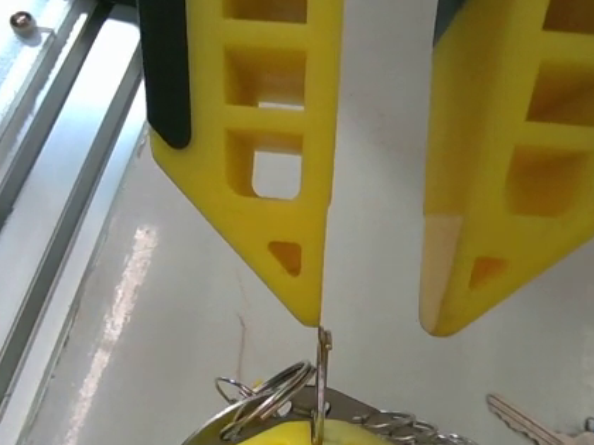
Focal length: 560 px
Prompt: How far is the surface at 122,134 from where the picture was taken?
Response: ~25.5 cm

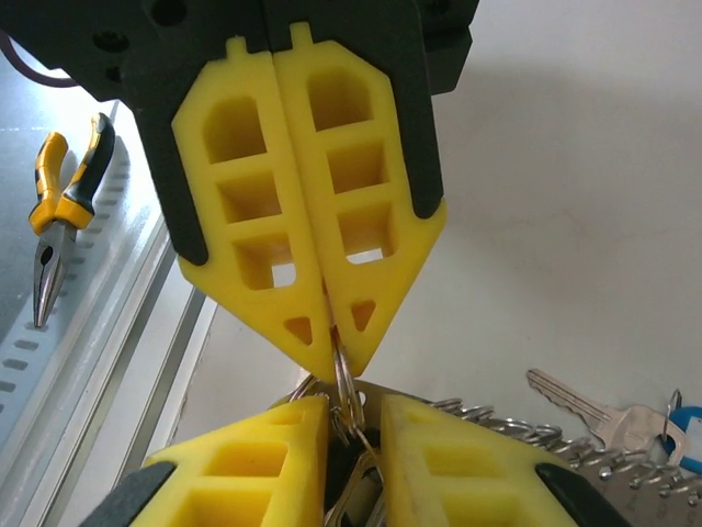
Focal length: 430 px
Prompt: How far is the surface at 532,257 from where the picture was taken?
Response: ~19.4 cm

